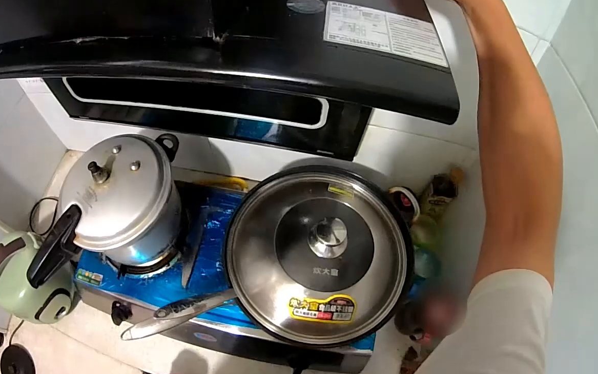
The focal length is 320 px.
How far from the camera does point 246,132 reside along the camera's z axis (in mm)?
815

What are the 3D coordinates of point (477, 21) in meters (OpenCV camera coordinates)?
(0.179, -0.158, 0.240)

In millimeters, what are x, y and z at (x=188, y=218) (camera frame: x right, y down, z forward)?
(-256, 74, 701)

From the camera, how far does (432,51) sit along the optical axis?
195 millimetres

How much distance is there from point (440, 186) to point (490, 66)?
46.3 centimetres

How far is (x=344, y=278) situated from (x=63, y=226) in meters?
0.516

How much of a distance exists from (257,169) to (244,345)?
41.7cm

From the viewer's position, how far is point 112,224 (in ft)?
1.482

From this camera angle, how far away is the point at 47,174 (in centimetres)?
79.4

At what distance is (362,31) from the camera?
197 mm

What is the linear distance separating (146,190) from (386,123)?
0.473m

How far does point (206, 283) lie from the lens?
626 millimetres

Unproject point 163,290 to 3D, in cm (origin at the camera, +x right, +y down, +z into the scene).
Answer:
(-28.7, 22.5, 60.7)

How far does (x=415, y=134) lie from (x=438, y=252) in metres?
0.301

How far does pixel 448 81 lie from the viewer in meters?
0.179

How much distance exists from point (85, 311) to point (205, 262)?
385 mm

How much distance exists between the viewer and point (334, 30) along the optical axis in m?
0.195

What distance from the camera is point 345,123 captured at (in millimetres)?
561
